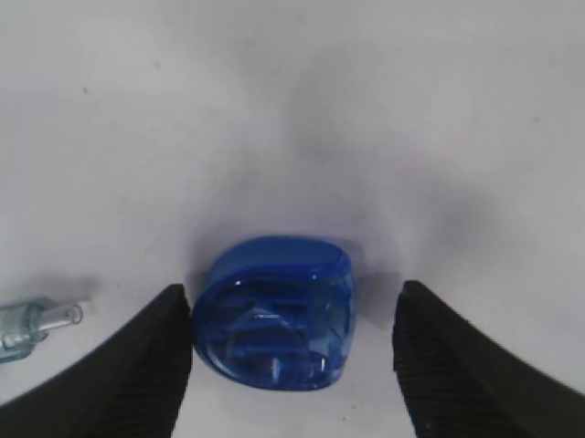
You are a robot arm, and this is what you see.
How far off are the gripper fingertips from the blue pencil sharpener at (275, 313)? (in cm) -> 1.3 cm
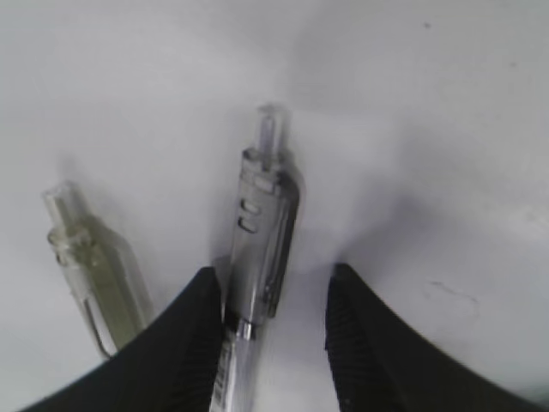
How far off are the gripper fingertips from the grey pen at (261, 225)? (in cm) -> 2.5 cm
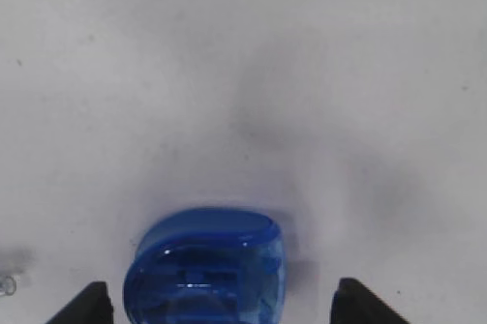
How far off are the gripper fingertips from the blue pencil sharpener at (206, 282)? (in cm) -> 0.6 cm
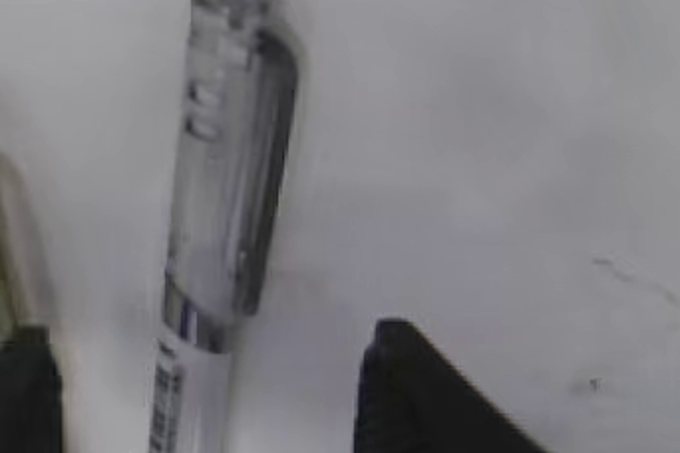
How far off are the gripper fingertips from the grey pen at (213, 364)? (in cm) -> 2.8 cm
